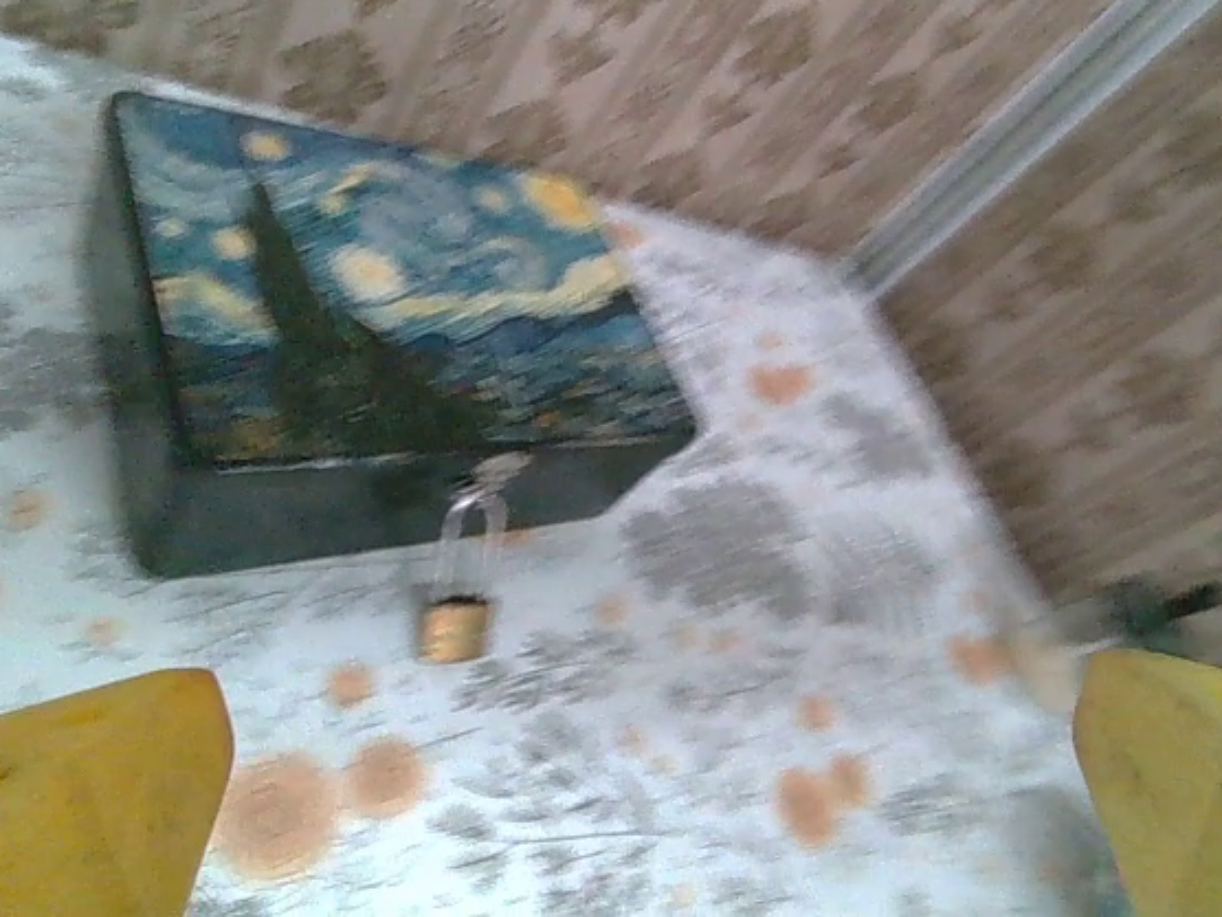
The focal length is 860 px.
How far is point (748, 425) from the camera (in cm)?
60.8
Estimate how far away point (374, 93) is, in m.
0.55
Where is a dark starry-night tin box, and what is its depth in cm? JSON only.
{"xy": [341, 322], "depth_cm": 33.4}
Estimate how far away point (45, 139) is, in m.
0.41
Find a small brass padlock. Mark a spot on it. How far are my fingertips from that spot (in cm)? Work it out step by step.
Where the fingertips would meet: at (650, 703), depth ≈ 9.4 cm
Small brass padlock: at (458, 610), depth ≈ 36.1 cm
Ahead = object depth - fingertip depth = 36.1 - 9.4 = 26.7 cm
Right of the fingertips ≈ -7.6 cm
Down from the fingertips ≈ 5.8 cm
Straight-line distance = √(ahead² + right² + down²) = √(26.7² + (-7.6)² + 5.8²) = 28.4 cm
